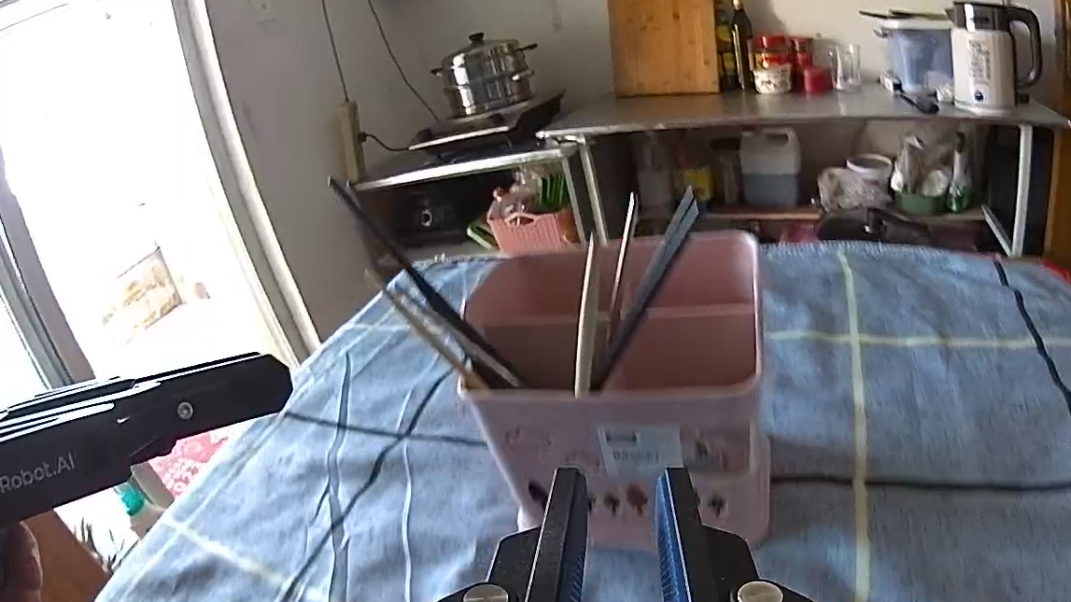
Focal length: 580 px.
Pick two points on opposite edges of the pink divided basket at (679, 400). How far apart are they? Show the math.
Actual span ~ 13.9 cm
Opposite edges: (468, 401), (760, 386)
Apparent span = sqrt((760 - 468)**2 + (401 - 386)**2) = 292 px
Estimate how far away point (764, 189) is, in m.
1.512
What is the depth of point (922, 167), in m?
1.323
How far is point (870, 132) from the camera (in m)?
1.440
